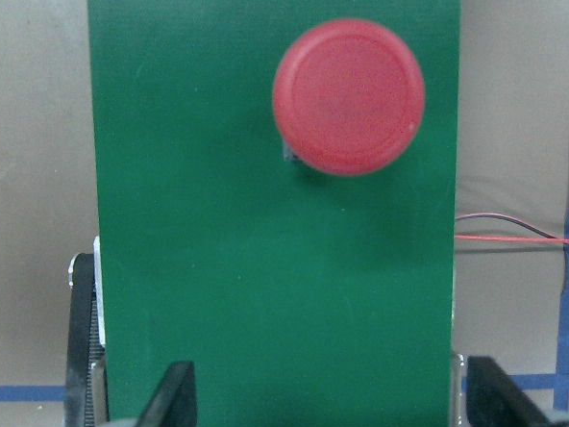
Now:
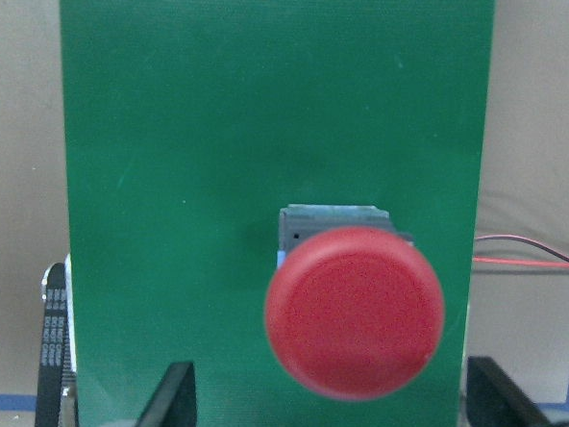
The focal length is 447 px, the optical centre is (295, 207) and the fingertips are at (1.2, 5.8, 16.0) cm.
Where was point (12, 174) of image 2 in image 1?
[36, 177]
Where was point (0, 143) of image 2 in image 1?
[25, 149]
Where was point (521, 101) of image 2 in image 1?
[493, 94]
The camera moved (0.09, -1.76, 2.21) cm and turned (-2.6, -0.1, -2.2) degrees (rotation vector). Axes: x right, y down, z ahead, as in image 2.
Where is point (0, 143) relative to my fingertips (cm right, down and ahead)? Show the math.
Match in image 1: (25, 149)
Lens distortion: small
Without the rotation = (25, 149) rotated by (2.6, 0.1, 2.2) degrees = (27, 118)
Disparity in x = 27 − 0 = 27 px
Pixels from centre = 27 − 295 = -268 px
Depth = (focal length × move right − pixels from centre × move ahead) / disparity = (447 × 0.09 − (-268) × 2.21) / 27 = (40.23 − (-592.28)) / 27 = 632.51 / 27 = 23.4 cm
Right of the camera = (x − centre x) × depth / focal length = (0 − 295) × 23.4 / 447 = -15.4 cm
Down from the camera = (y − centre y) × depth / focal length = (143 − 207) × 23.4 / 447 = -3.4 cm
Offset = (right, down, depth) − fingertips = (-15.4, -3.4, 23.4) − (1.2, 5.8, 16.0) = (-16.6, -9.2, 7.4) cm
Would closing now pinch that exact spot? no
